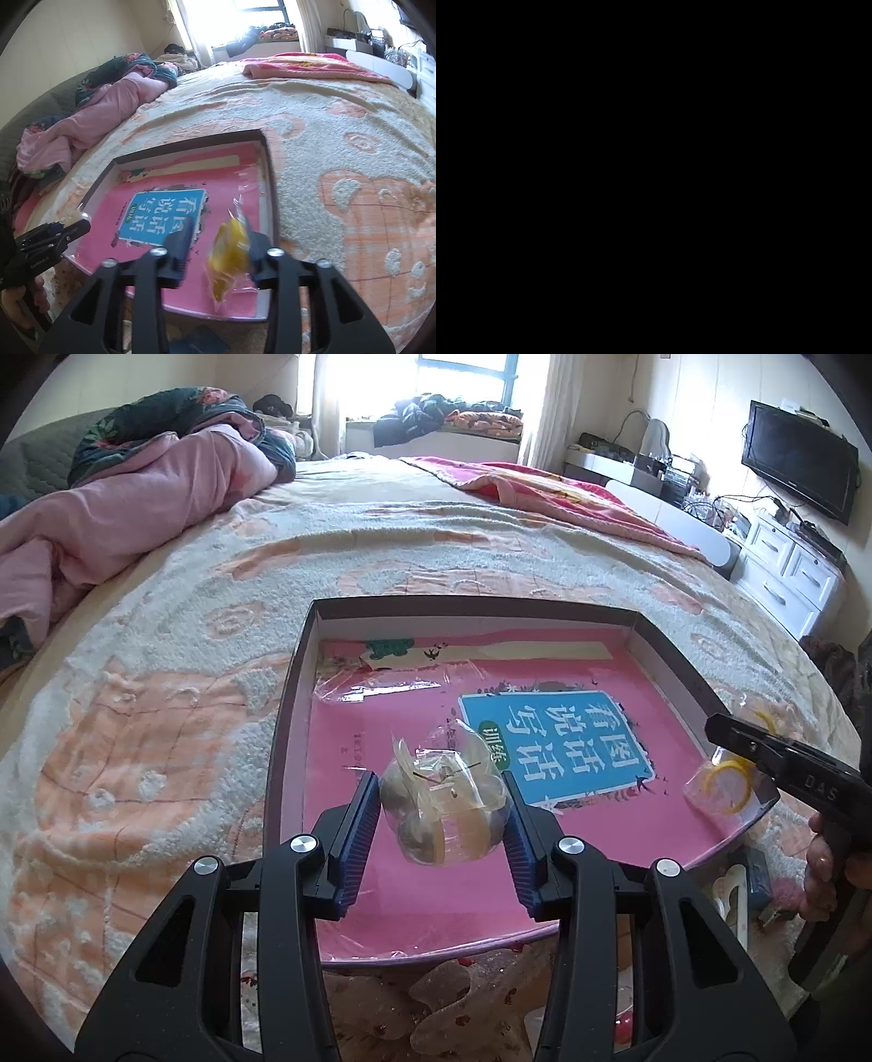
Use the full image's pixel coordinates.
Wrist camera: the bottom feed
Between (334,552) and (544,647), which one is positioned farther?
(334,552)

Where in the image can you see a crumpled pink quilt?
[136,507]

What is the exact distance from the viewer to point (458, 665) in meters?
0.245

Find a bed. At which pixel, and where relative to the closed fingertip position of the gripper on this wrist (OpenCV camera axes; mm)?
(162,709), offset (-207, -29, 64)

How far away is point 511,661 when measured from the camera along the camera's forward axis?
0.256m

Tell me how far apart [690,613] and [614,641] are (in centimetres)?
25.2

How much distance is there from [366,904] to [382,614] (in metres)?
0.197

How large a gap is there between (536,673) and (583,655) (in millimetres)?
63

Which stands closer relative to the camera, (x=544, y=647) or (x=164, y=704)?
(x=164, y=704)

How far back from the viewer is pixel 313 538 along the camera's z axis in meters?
0.393

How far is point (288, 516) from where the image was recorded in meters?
0.504

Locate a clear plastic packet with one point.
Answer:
(443, 806)

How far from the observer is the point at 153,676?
0.214 m

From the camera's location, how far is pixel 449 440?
202.4 centimetres

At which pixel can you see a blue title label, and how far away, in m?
[552, 746], 0.194 m

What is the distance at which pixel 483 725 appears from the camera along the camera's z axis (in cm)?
20.1

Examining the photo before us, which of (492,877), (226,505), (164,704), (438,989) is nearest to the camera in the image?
(438,989)

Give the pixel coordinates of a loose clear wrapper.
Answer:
(377, 686)

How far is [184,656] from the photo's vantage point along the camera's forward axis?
0.237 metres

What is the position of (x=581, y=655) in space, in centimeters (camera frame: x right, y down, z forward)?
(12.9, -4.1, 27.5)

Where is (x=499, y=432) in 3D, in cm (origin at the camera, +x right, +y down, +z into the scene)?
(51.6, -215.3, 201.6)

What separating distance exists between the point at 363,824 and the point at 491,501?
0.734 metres

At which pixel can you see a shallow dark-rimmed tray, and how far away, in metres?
[284, 736], 0.147 metres
